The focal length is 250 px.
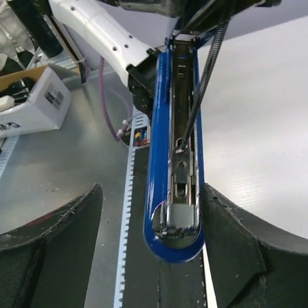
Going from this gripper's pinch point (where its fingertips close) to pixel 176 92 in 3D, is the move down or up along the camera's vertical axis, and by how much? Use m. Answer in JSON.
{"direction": "up", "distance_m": 0.060}

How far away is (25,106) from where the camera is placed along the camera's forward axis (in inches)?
21.96

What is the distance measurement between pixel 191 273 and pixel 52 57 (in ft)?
2.865

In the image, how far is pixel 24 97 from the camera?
0.655 meters

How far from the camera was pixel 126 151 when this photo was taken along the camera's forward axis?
0.513 metres

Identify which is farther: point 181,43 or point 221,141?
point 221,141

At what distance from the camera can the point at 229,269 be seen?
9.1cm

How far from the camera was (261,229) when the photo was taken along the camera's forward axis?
0.272ft

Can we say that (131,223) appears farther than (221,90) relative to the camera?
No

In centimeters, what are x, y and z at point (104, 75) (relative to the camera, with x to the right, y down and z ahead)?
(-14.3, -22.7, 72.7)

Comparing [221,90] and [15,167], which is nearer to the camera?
[221,90]

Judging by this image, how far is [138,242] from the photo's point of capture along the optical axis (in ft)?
1.265

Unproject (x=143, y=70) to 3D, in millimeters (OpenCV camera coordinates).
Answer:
(-16, -135, 405)

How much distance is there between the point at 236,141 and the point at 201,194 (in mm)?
327

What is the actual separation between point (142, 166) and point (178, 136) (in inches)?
12.91

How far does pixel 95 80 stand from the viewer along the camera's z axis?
0.723m

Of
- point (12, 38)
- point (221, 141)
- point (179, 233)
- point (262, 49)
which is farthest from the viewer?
point (12, 38)

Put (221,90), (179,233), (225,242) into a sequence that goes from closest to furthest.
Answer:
1. (225,242)
2. (179,233)
3. (221,90)

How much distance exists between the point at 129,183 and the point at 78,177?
124mm

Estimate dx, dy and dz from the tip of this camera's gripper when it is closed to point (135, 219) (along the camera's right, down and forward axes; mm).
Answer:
(-29, 86, 262)

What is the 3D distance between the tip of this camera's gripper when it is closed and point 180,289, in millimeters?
242

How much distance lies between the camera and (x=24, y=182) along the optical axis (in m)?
0.562

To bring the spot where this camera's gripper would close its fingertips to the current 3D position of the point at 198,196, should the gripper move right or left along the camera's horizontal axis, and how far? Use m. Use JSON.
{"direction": "right", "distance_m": 0.026}

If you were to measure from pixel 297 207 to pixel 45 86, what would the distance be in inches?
22.66

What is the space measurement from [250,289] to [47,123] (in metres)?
0.626

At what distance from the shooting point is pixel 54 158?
1.897 ft

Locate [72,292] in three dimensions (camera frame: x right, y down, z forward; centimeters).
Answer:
(-3.1, 5.3, 9.4)
